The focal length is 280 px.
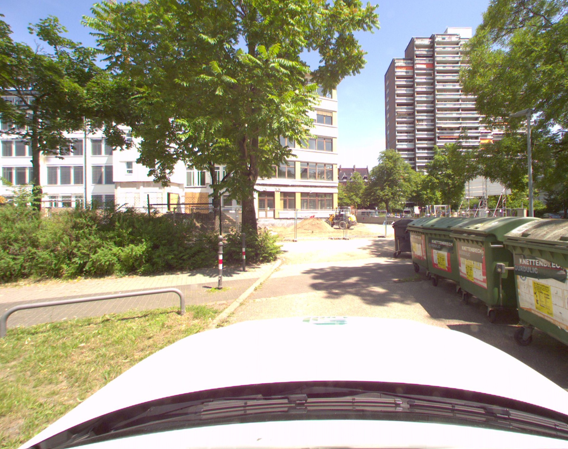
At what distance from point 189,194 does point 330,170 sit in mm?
20551

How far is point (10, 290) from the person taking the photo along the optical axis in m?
6.71

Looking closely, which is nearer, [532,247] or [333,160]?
[532,247]

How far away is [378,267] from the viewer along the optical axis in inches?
315

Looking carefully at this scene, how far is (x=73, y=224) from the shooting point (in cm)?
783

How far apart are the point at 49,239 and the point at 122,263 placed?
1619mm

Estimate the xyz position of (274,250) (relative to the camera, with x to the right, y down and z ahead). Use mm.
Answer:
(-245, 822, 9302)

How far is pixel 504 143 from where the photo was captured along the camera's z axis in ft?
35.7

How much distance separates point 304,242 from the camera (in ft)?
55.2

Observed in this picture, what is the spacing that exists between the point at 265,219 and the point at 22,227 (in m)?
29.4

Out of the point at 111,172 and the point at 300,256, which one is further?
the point at 111,172

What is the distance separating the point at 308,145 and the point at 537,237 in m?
6.10

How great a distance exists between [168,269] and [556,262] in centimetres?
822

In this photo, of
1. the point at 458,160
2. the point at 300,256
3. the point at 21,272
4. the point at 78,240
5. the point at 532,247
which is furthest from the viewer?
the point at 458,160

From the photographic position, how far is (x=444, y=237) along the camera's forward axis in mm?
5097

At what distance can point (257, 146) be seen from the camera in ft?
32.6

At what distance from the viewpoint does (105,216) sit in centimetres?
896

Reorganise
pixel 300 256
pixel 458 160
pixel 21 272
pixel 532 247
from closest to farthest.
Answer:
pixel 532 247 → pixel 21 272 → pixel 300 256 → pixel 458 160

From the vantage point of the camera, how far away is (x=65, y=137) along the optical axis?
852 centimetres

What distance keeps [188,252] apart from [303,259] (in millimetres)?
3764

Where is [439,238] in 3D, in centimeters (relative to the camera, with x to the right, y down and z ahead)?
(313, 28, 525)

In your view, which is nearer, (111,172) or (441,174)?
(441,174)

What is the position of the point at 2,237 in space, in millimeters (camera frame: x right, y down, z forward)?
(-6358, 264, 7400)
